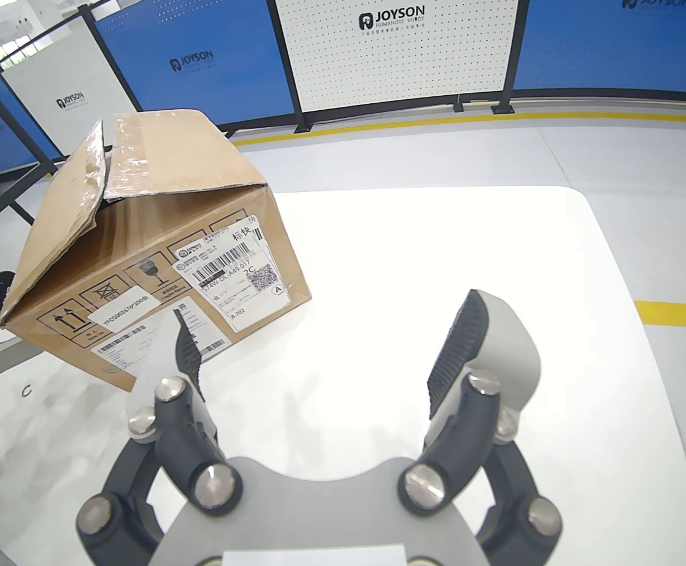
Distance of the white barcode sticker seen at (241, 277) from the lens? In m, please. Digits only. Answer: 0.278
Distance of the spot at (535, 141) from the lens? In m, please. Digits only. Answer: 1.589
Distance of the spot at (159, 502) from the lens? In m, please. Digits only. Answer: 0.238
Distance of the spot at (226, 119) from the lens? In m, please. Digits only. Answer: 2.378
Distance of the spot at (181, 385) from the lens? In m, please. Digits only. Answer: 0.081
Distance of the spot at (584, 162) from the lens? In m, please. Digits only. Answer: 1.410
